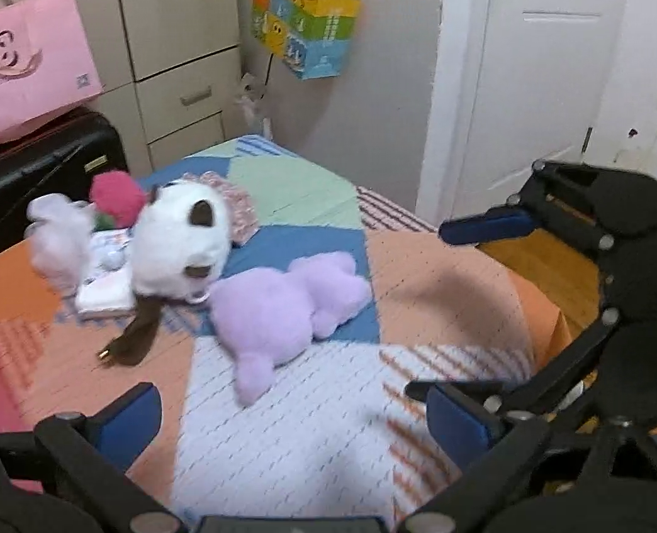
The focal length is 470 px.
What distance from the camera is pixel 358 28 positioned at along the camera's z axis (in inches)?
35.40

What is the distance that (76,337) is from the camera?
295 mm

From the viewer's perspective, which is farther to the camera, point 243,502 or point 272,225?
point 272,225

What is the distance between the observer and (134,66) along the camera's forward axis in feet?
3.291

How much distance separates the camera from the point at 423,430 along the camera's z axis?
0.260m

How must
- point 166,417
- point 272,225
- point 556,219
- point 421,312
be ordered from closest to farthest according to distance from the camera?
point 556,219
point 166,417
point 421,312
point 272,225

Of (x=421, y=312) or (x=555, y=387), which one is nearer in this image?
(x=555, y=387)

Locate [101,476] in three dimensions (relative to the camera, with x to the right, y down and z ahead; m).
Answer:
(-0.038, 0.036, 0.067)

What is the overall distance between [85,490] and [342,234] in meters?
0.333

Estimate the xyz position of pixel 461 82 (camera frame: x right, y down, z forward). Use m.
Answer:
(0.276, -0.374, 0.882)

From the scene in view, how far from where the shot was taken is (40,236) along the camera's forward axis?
301mm

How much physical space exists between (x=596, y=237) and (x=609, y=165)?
1.643m

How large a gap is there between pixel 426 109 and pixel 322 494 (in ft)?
2.657

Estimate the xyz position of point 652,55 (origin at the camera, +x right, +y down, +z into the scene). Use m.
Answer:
(1.084, -0.694, 1.155)

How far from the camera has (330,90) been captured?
1059 mm

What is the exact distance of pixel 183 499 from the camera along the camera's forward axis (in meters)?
0.221

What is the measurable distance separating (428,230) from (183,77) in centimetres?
98.8

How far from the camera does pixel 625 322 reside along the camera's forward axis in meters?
0.159

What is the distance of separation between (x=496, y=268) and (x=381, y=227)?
0.103 meters

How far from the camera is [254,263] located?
0.356 metres

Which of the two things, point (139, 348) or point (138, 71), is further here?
point (138, 71)

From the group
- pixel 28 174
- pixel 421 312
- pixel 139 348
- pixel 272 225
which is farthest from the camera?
pixel 28 174

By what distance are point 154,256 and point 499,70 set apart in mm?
925
